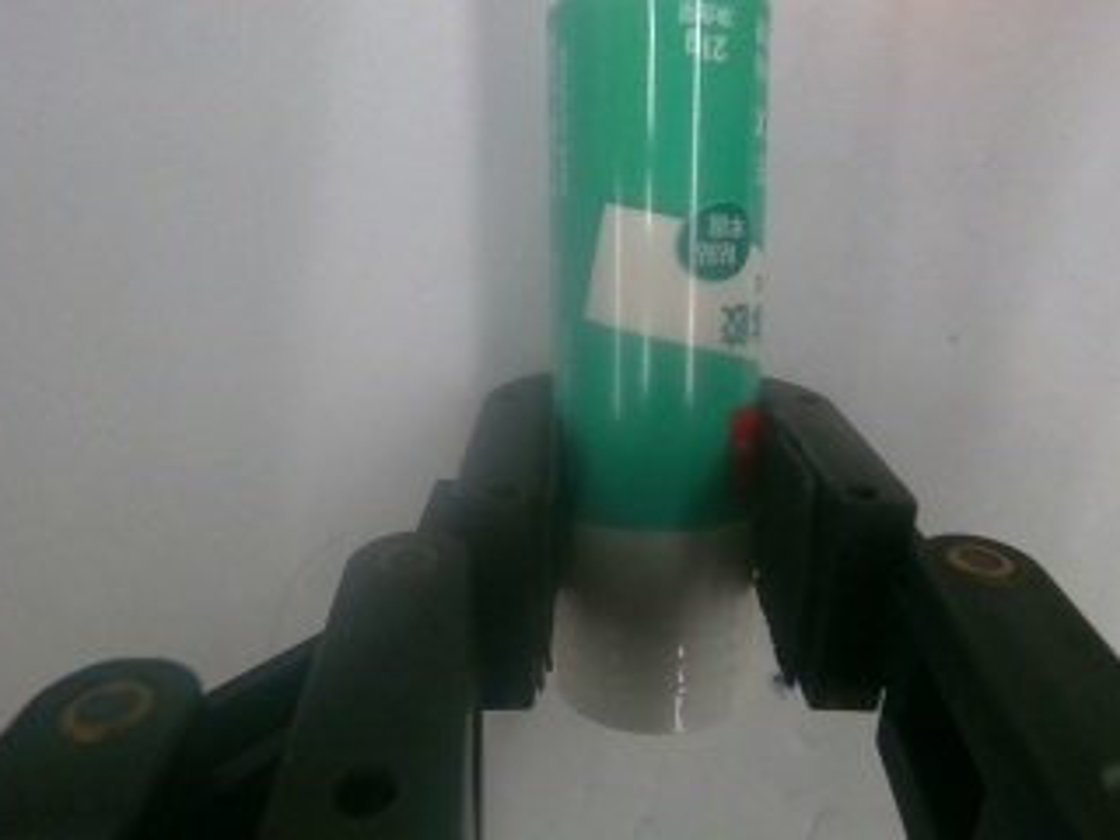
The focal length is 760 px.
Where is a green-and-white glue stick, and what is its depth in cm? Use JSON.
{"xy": [656, 61], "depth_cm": 7.3}
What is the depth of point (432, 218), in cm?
10.3
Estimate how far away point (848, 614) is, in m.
0.073
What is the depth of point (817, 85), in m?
0.105
